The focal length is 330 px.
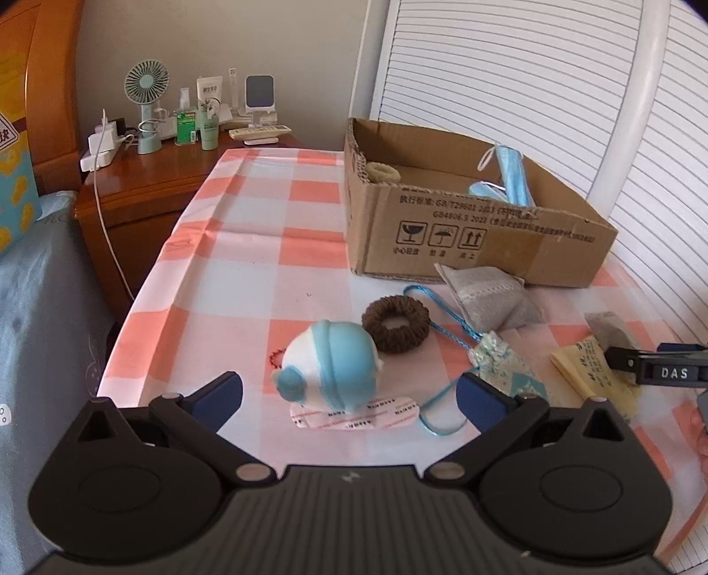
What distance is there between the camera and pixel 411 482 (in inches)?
2.22

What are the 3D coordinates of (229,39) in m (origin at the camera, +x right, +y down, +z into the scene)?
(-0.320, -0.684, 0.631)

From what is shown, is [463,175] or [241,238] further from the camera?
[463,175]

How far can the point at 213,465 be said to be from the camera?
6.1 cm

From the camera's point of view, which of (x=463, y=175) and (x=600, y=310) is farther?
(x=463, y=175)

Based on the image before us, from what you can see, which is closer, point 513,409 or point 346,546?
point 346,546

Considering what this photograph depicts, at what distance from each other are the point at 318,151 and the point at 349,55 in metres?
0.633

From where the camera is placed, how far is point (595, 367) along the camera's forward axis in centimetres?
20.7

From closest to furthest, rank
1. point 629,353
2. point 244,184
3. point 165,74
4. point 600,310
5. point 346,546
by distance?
point 346,546 < point 629,353 < point 600,310 < point 244,184 < point 165,74

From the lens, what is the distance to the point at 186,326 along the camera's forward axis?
19.4 cm

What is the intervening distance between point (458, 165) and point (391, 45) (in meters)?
0.659

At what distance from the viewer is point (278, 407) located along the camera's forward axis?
6.58 inches

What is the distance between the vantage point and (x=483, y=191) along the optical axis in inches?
13.30

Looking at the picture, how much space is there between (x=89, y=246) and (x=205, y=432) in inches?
22.80

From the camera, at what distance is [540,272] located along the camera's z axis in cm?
26.1

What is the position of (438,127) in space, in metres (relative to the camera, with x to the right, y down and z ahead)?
(0.227, -0.435, 0.746)

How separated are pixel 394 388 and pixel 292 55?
0.950m

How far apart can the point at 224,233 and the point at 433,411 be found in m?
0.216

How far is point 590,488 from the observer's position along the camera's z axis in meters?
0.043

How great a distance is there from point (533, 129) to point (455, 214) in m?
0.503

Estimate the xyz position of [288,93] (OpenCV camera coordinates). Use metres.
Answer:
(-0.182, -0.599, 0.828)

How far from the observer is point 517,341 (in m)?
0.224

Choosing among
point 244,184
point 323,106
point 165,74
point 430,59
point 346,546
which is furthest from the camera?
point 323,106
